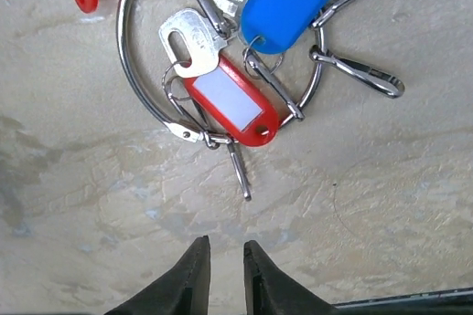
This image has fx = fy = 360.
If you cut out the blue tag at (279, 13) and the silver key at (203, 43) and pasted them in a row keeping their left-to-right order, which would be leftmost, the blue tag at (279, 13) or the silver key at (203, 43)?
The silver key.
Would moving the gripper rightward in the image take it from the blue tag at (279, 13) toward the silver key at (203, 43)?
No.
